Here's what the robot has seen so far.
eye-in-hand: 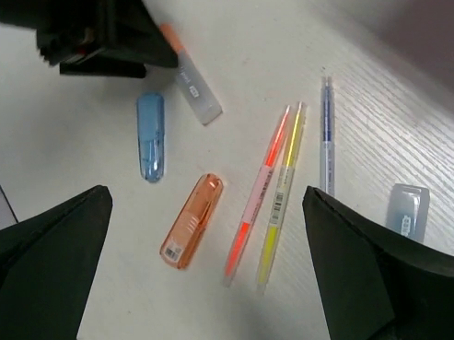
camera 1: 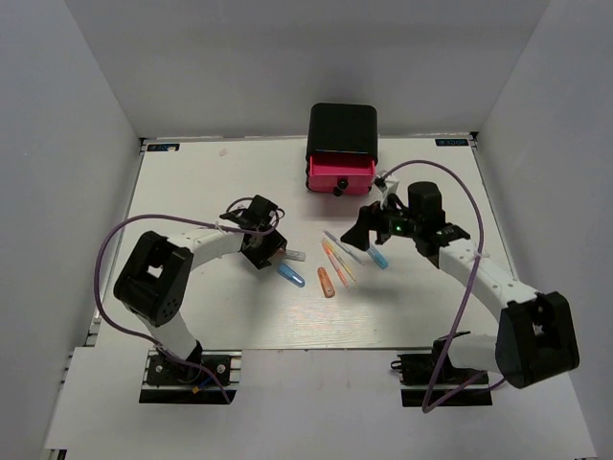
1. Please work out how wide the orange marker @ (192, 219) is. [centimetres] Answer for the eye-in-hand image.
2.7 cm.
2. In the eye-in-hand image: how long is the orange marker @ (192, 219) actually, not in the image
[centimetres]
8.4 cm.
